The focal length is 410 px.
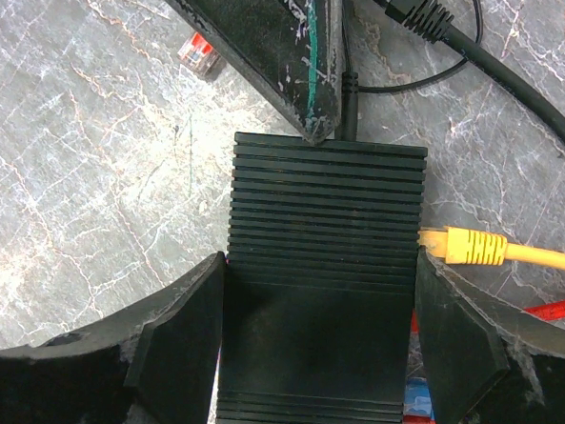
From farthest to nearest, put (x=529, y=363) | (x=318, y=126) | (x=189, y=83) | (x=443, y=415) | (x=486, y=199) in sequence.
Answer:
(x=189, y=83), (x=486, y=199), (x=318, y=126), (x=443, y=415), (x=529, y=363)

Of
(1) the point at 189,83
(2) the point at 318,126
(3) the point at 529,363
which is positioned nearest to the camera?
(3) the point at 529,363

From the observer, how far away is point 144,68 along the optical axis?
182 millimetres

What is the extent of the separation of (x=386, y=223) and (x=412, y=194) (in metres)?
0.013

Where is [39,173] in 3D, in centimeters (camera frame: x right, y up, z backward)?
(-10.6, 1.7, -19.2)

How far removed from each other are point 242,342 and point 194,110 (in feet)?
0.318

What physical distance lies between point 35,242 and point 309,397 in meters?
0.138

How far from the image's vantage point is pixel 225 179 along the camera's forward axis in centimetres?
17.6

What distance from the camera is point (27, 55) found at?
0.192 metres

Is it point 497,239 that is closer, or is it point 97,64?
point 497,239

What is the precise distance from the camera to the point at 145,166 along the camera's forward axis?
18.2cm

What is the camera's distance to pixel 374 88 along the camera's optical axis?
161mm

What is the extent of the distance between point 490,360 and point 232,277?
0.291ft

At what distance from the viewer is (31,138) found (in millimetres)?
192

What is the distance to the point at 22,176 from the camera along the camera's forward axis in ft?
0.635

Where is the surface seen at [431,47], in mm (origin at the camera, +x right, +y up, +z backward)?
(59, 66, -159)

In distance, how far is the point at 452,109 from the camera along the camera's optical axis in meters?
0.157

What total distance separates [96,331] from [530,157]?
0.156 metres

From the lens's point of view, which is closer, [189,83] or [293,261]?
[293,261]

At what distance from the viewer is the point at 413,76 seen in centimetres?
16.0

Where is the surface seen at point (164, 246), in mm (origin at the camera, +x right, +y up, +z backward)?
(-50, -15, -182)

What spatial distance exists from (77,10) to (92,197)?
0.081 metres

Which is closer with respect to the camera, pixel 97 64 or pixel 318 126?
pixel 318 126
